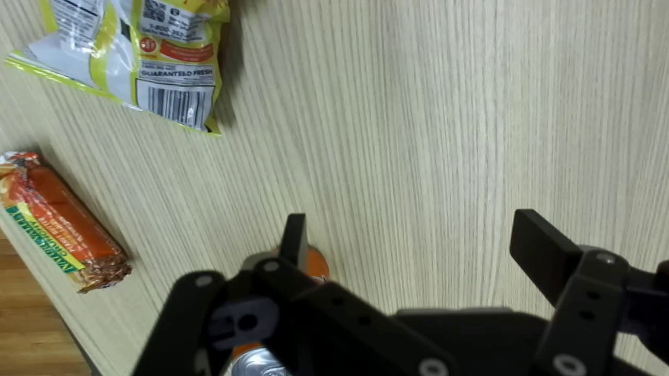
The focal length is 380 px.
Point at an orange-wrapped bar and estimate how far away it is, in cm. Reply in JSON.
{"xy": [65, 222], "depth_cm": 28.6}
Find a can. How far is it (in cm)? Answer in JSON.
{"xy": [316, 263], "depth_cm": 30.4}
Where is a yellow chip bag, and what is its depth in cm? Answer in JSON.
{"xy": [173, 57], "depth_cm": 21.1}
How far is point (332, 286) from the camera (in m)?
0.10
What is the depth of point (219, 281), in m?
0.11
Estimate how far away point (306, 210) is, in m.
0.30
